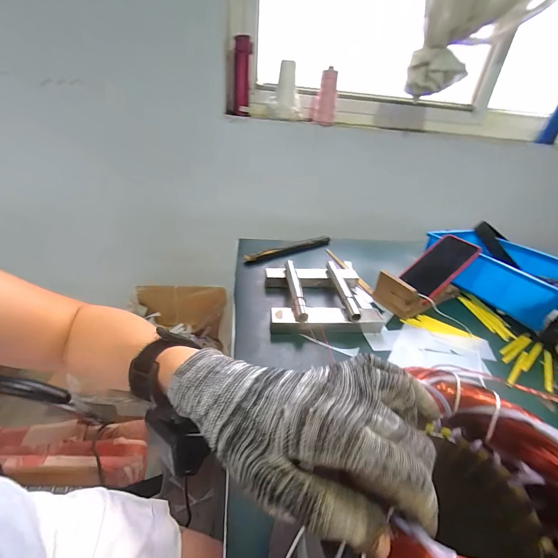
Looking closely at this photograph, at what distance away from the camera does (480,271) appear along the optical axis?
1.889 ft

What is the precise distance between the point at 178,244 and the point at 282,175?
24.81 inches

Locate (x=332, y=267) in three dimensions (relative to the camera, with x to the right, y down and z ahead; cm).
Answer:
(11.5, -2.4, 61.7)

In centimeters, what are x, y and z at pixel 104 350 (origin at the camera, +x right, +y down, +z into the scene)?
(-15.0, 6.1, 24.7)

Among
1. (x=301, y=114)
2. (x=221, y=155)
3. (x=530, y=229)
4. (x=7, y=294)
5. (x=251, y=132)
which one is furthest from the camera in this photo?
(x=530, y=229)

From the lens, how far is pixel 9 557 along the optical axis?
268 millimetres

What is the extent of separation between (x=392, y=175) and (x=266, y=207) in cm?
70.3

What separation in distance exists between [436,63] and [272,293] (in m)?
0.880

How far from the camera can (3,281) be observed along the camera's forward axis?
0.798 feet

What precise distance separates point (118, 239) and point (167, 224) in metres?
0.234

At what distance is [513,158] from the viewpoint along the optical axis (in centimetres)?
124.4

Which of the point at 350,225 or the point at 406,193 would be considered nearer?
the point at 406,193

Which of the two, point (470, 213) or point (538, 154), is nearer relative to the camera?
point (538, 154)

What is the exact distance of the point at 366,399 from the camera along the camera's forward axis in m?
0.150

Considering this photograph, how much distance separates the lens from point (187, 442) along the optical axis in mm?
208

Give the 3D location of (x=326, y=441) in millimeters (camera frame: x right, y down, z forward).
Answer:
(22, 75, 132)

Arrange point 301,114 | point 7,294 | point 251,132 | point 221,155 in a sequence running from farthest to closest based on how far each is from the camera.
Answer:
point 221,155, point 251,132, point 301,114, point 7,294

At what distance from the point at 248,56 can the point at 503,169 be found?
120.5 cm

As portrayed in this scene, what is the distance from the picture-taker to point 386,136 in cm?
116.7

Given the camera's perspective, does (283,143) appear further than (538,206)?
No

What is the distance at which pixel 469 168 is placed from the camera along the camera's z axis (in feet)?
4.356

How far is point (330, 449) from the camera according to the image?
0.130 metres

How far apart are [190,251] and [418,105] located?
103.1cm
